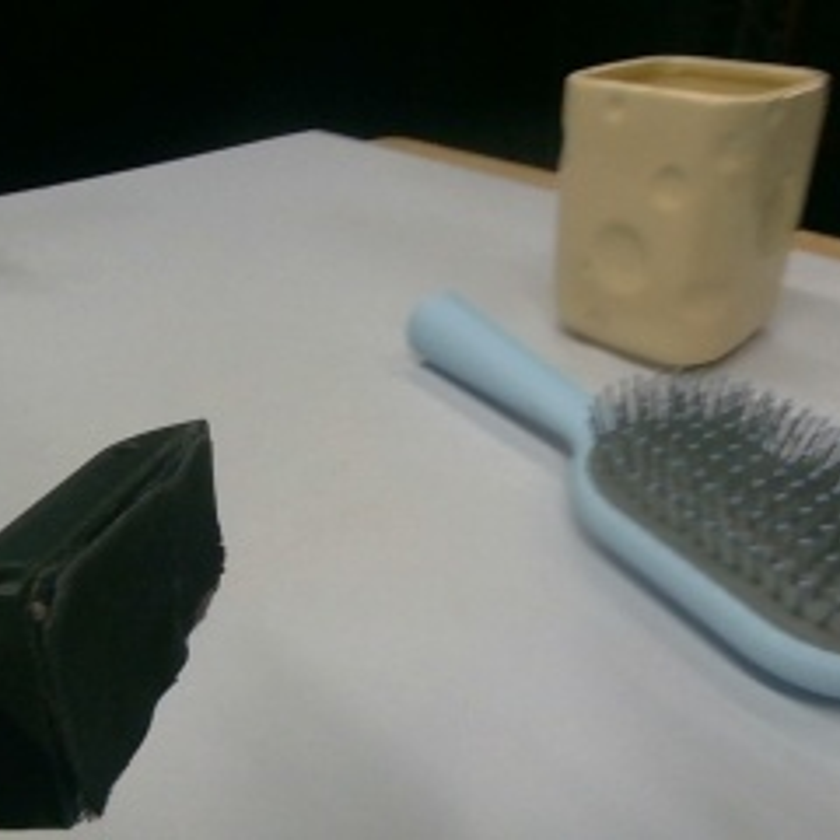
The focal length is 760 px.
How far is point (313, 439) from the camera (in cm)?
28.3
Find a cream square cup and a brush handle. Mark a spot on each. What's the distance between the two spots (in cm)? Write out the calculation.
Cream square cup: at (691, 131), depth ≈ 26.9 cm
Brush handle: at (463, 344), depth ≈ 30.1 cm
Gap in the image plane ≈ 10.8 cm
Depth gap = 30.1 - 26.9 = 3.2 cm
Straight-line distance = √(gap in the image plane² + depth gap²) = √(10.8² + 3.2²) = 11.3 cm
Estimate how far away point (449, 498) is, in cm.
25.3
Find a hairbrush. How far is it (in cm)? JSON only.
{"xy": [715, 477], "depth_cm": 21.6}
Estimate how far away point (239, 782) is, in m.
0.169
